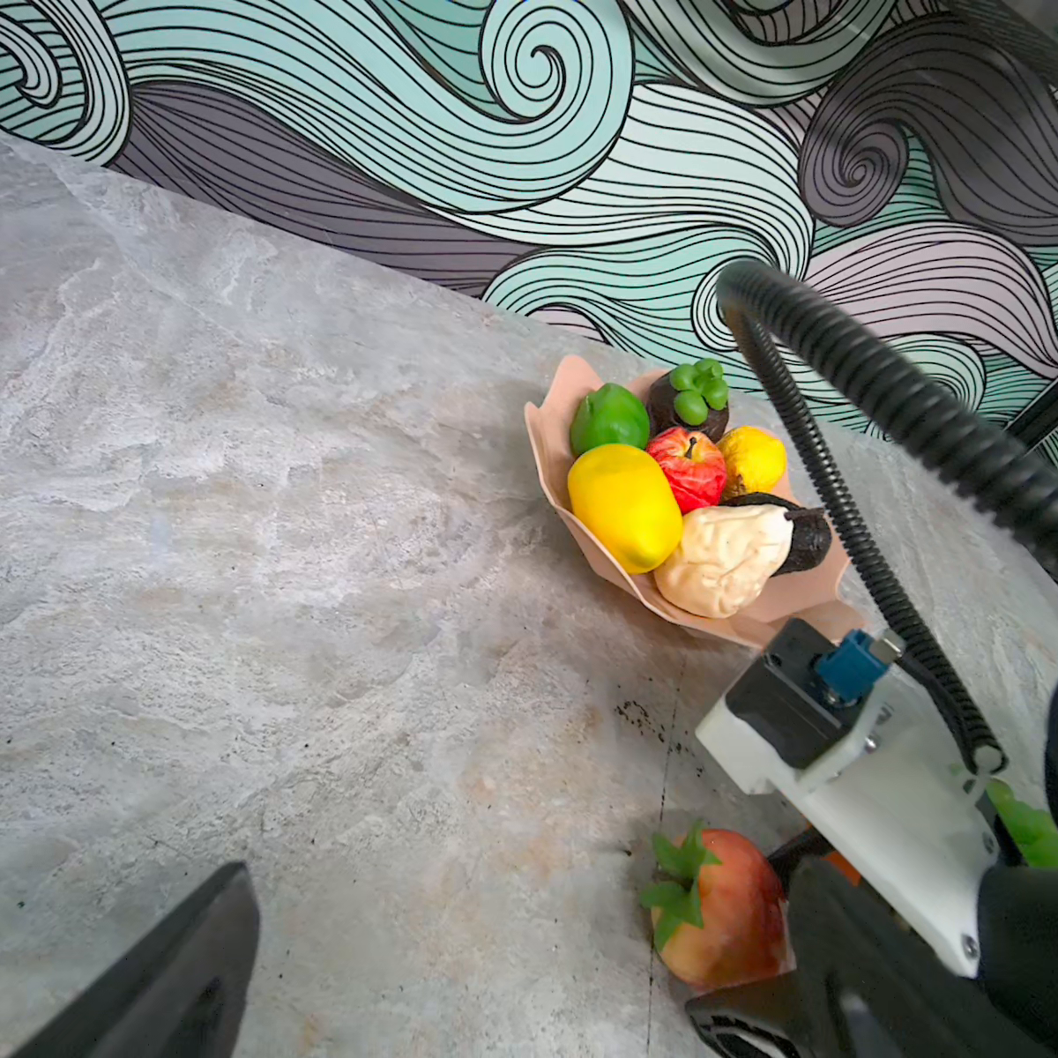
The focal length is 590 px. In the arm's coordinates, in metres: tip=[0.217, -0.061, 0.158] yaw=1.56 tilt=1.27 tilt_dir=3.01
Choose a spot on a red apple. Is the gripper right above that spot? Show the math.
Red apple: at (685, 453)
Going straight down, the gripper lands at: (343, 1044)
Offset right in the picture ≈ 0.162 m
Offset up in the picture ≈ 0.296 m
Picture right, in the arm's axes = (cos(yaw), sin(yaw)) = (cos(1.56), sin(1.56)) = (0.011, 1.000)
Picture up, in the arm's axes = (-sin(yaw), cos(yaw)) = (-1.000, 0.011)
Move = offset right × picture right + offset up × picture up = 0.162 × (0.011, 1.000) + 0.296 × (-1.000, 0.011) = (-0.294, 0.165) m
New position = tip + move = (0.217, -0.061) + (-0.294, 0.165) = (-0.077, 0.104) m
Length of the move = √((-0.294)² + 0.165²) = 0.337 m
Lined up (within 0.02 m)? 0.337 ≥ 0.02, so no
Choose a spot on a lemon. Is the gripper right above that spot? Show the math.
Lemon: at (620, 490)
Going straight down, the gripper lands at: (343, 1044)
Offset right in the picture ≈ 0.099 m
Offset up in the picture ≈ 0.227 m
Picture right, in the arm's axes = (cos(yaw), sin(yaw)) = (cos(1.56), sin(1.56)) = (0.011, 1.000)
Picture up, in the arm's axes = (-sin(yaw), cos(yaw)) = (-1.000, 0.011)
Move = offset right × picture right + offset up × picture up = 0.099 × (0.011, 1.000) + 0.227 × (-1.000, 0.011) = (-0.226, 0.101) m
New position = tip + move = (0.217, -0.061) + (-0.226, 0.101) = (-0.009, 0.040) m
Length of the move = √((-0.226)² + 0.101²) = 0.248 m
Lined up (within 0.02 m)? 0.248 ≥ 0.02, so no
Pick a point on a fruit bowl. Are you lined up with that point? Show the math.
Fruit bowl: at (796, 592)
Going straight down, the gripper lands at: (343, 1044)
Offset right in the picture ≈ 0.252 m
Offset up in the picture ≈ 0.229 m
Picture right, in the arm's axes = (cos(yaw), sin(yaw)) = (cos(1.56), sin(1.56)) = (0.011, 1.000)
Picture up, in the arm's axes = (-sin(yaw), cos(yaw)) = (-1.000, 0.011)
Move = offset right × picture right + offset up × picture up = 0.252 × (0.011, 1.000) + 0.229 × (-1.000, 0.011) = (-0.226, 0.255) m
New position = tip + move = (0.217, -0.061) + (-0.226, 0.255) = (-0.009, 0.194) m
Length of the move = √((-0.226)² + 0.255²) = 0.341 m
Lined up (within 0.02 m)? 0.341 ≥ 0.02, so no
